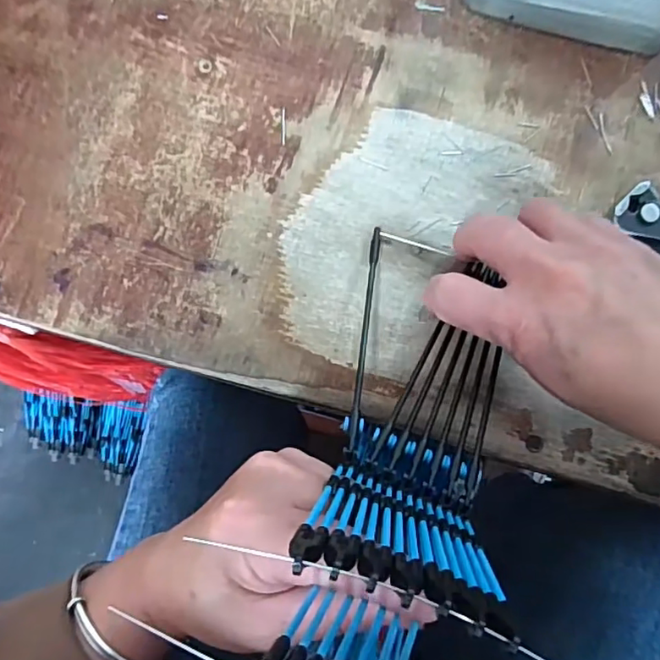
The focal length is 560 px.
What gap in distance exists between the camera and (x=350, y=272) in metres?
0.28

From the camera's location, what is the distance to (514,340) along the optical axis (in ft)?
0.70

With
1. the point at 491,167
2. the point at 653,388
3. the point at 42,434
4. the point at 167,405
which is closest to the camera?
the point at 653,388

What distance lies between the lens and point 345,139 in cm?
29.3

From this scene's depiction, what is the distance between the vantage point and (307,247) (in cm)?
28.3

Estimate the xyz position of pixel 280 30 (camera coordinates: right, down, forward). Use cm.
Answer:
(-2.5, -15.2, 30.3)

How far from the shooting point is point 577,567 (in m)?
0.38

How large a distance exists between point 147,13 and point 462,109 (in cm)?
16.8

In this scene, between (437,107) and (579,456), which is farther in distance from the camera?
(437,107)

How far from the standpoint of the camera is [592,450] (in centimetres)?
26.7

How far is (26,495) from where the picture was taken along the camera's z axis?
1.01 m

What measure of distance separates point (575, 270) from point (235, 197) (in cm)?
16.5

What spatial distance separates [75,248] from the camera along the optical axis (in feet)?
0.92

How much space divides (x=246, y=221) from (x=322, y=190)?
0.135ft

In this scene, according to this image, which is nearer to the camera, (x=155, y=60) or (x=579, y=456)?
(x=579, y=456)

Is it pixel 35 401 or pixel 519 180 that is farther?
pixel 35 401

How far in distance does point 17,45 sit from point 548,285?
0.28 metres

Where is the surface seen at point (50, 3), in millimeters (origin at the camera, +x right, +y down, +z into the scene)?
(-140, -162, 303)

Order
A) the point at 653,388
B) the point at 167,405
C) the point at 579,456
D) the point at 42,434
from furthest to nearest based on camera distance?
the point at 42,434 > the point at 167,405 > the point at 579,456 > the point at 653,388

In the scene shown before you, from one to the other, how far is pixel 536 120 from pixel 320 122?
0.368ft

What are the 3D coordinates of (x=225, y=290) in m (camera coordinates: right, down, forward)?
(-0.050, -0.018, 0.277)

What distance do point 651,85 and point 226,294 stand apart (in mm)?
249

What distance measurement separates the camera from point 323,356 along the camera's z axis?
0.27 meters
